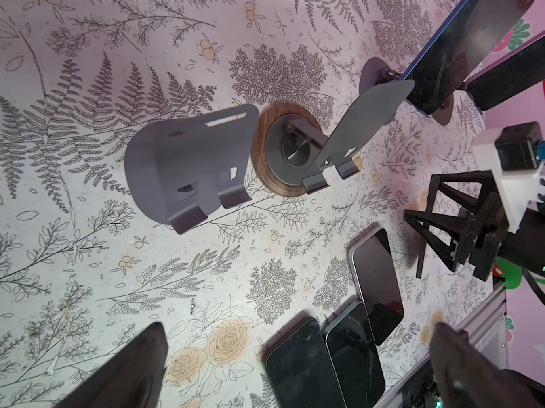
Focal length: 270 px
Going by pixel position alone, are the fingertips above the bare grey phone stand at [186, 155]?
No
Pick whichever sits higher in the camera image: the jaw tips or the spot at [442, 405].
The jaw tips
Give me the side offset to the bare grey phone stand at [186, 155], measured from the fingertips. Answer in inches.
Left: 2.3 in
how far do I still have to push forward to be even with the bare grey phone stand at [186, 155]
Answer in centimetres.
7.5 cm
